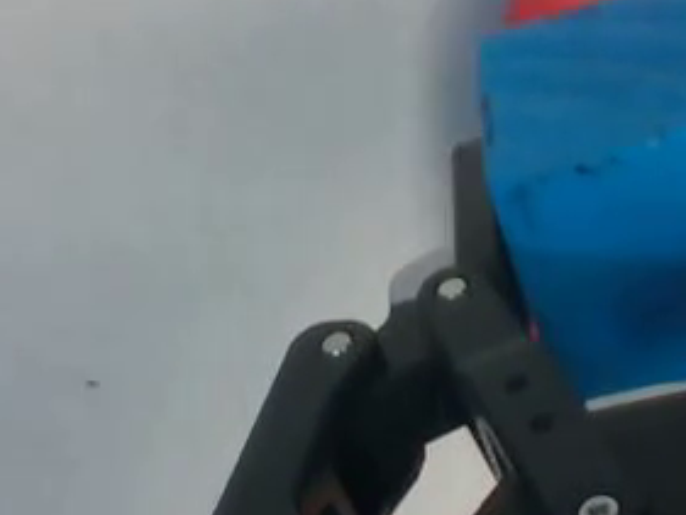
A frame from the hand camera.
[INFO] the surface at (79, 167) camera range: 0.40 m
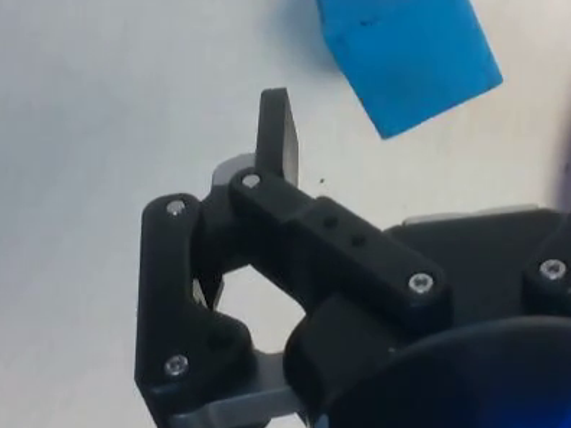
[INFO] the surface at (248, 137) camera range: 0.38 m
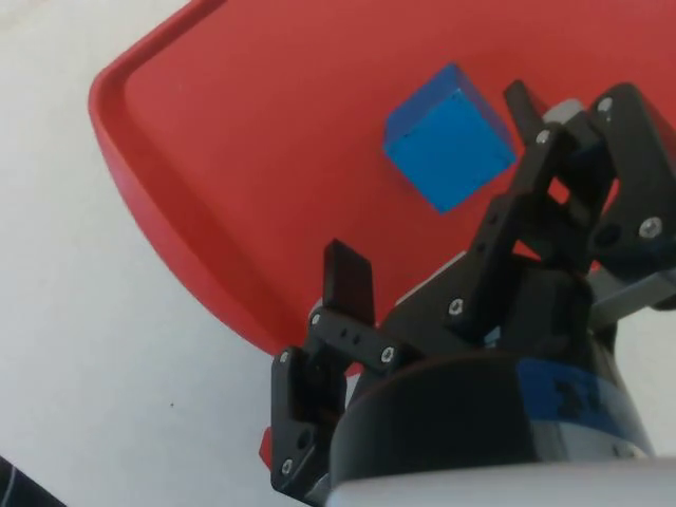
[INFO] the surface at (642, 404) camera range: 0.47 m
